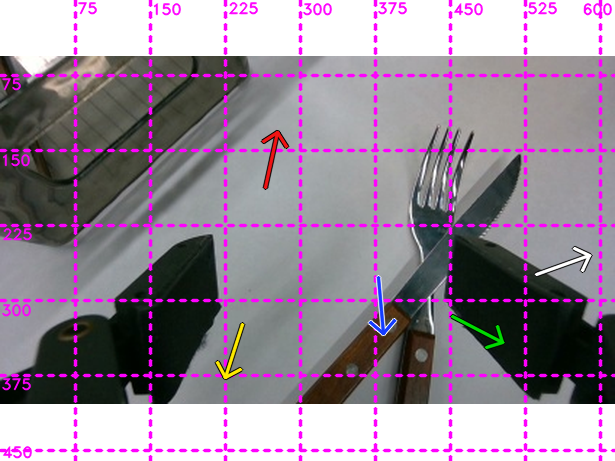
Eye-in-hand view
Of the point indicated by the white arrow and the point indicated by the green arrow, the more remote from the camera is the point indicated by the white arrow.
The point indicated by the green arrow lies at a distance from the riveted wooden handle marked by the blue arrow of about 79 millimetres.
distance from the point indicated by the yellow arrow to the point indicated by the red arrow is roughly 134 millimetres
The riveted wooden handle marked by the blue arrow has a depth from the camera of 151 millimetres.
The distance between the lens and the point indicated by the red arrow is 183 millimetres.
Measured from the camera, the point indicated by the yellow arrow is 154 millimetres away.
